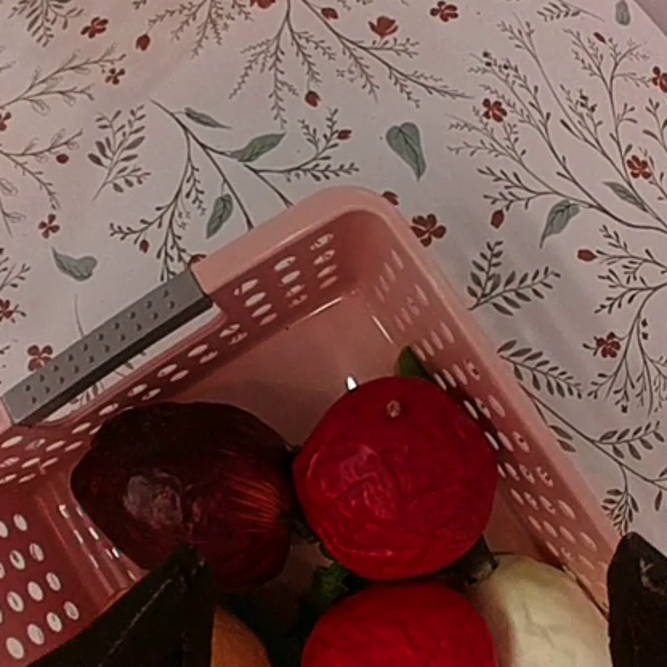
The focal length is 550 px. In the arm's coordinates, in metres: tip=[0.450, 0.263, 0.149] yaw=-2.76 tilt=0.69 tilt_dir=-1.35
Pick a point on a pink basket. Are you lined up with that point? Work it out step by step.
Pink basket: pixel (351, 271)
Spot straight below the gripper: (379, 512)
Error right in the image ≈ -0.007 m
Error up in the image ≈ 0.092 m
Image right, in the arm's axes = (cos(yaw), sin(yaw)) = (cos(-2.76), sin(-2.76)) = (-0.928, -0.372)
Image up, in the arm's axes = (-sin(yaw), cos(yaw)) = (0.372, -0.928)
Move = error right × image right + error up × image up = -0.007 × (-0.928, -0.372) + 0.092 × (0.372, -0.928) = (0.041, -0.083) m
Goal = tip + move = (0.450, 0.263) + (0.041, -0.083) = (0.491, 0.180) m
Length of the move = √(0.041² + (-0.083)²) = 0.093 m
Lined up (within 0.02 m)? 0.093 ≥ 0.02, so no
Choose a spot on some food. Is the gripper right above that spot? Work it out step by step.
Food: pixel (393, 470)
Spot straight below the gripper: (379, 512)
Error right in the image ≈ 0.005 m
Error up in the image ≈ 0.014 m
Image right, in the arm's axes = (cos(yaw), sin(yaw)) = (cos(-2.76), sin(-2.76)) = (-0.928, -0.372)
Image up, in the arm's axes = (-sin(yaw), cos(yaw)) = (0.372, -0.928)
Move = error right × image right + error up × image up = 0.005 × (-0.928, -0.372) + 0.014 × (0.372, -0.928) = (0.001, -0.015) m
Goal = tip + move = (0.450, 0.263) + (0.001, -0.015) = (0.451, 0.248) m
Length of the move = √(0.001² + (-0.015)²) = 0.015 m
Lined up (within 0.02 m)? 0.015 < 0.02, so yes
